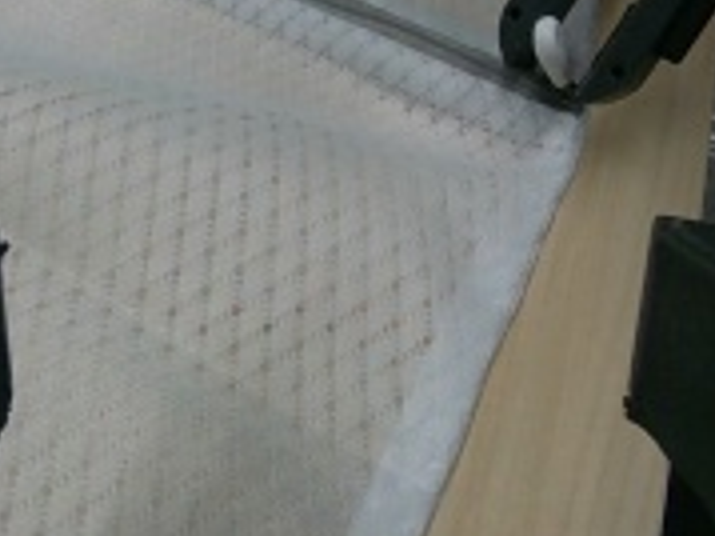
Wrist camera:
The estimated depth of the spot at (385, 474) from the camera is 161 mm.
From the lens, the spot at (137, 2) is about 215 mm away.
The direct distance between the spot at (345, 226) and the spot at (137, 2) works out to 84 mm.
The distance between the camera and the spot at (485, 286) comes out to 190 mm.
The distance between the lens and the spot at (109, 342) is 161 mm.
